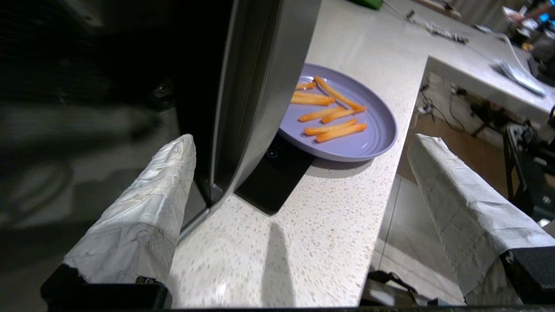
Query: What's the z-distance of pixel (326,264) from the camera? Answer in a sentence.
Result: Along the camera's viewing axis, pixel (326,264) is 24.9 cm out.
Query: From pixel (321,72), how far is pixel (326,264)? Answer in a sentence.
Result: The 3D distance between pixel (321,72) and pixel (326,264) comes to 30.0 cm.
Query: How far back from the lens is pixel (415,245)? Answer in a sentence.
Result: Along the camera's viewing axis, pixel (415,245) is 126.5 cm out.
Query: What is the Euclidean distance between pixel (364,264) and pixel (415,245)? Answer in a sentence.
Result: From pixel (364,264) to pixel (415,245) it is 117.3 cm.
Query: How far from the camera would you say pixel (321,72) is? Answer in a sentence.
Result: Along the camera's viewing axis, pixel (321,72) is 44.2 cm out.
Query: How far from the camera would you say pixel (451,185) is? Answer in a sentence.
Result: Relative to the camera, pixel (451,185) sits at a depth of 9.2 cm.
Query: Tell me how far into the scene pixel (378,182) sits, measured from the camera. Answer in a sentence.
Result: From the look of it, pixel (378,182) is 34.3 cm from the camera.
